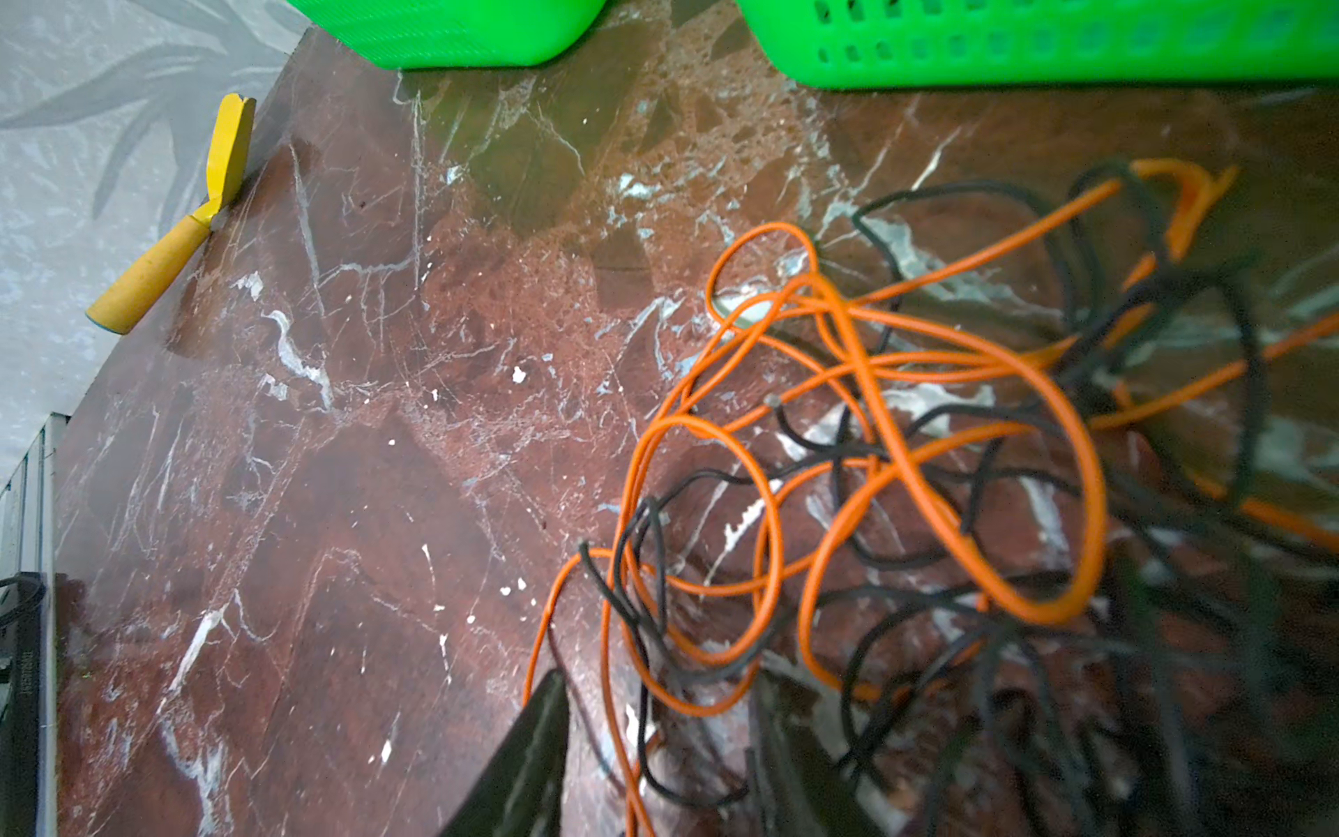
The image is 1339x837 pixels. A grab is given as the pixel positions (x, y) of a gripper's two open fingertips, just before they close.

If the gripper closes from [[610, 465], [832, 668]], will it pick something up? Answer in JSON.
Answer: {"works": true}

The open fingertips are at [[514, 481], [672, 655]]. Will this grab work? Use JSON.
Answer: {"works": false, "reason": "slips"}

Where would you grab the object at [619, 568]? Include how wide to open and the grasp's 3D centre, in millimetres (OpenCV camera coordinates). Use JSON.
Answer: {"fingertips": [[579, 642], [808, 439]], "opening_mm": 72, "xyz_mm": [8, 28, 112]}

